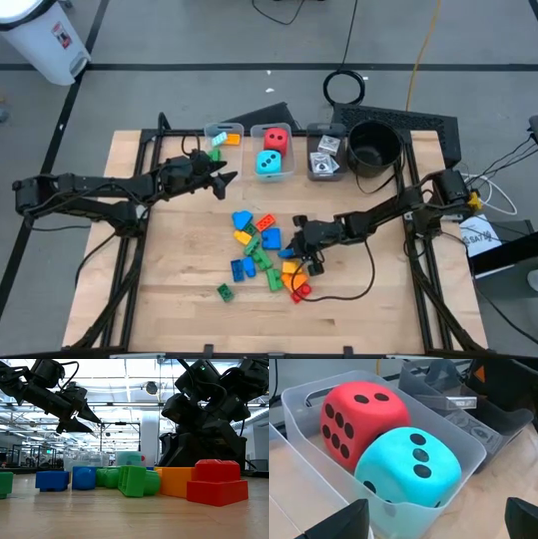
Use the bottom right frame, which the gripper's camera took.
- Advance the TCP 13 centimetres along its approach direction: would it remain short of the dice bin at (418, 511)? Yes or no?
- no
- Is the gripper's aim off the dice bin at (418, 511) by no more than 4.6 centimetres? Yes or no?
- no
